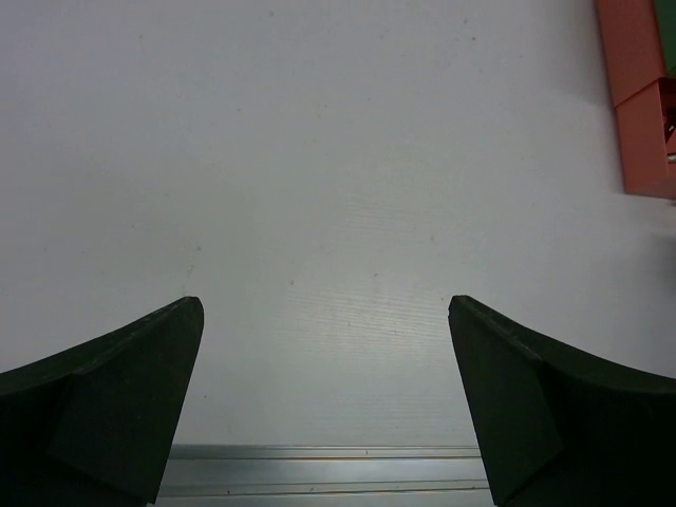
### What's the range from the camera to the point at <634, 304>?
46.4 centimetres.

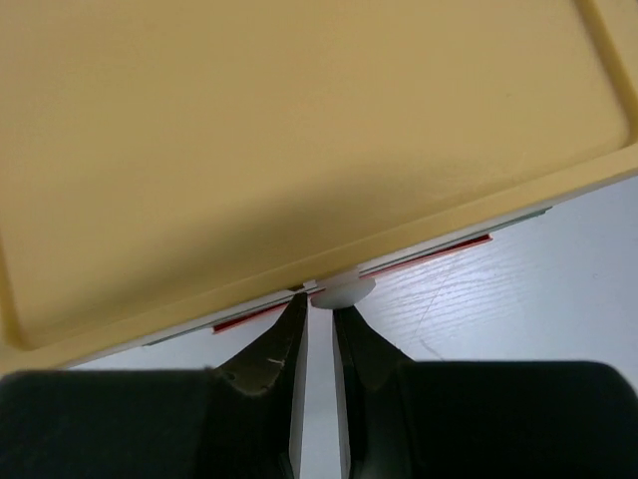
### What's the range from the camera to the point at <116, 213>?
10.3 centimetres.

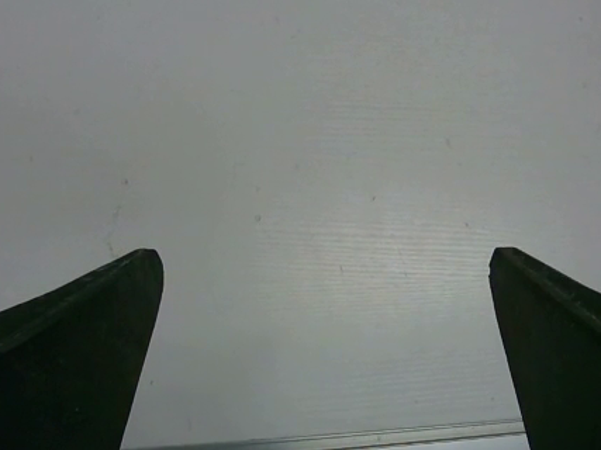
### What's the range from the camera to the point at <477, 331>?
37.9 centimetres.

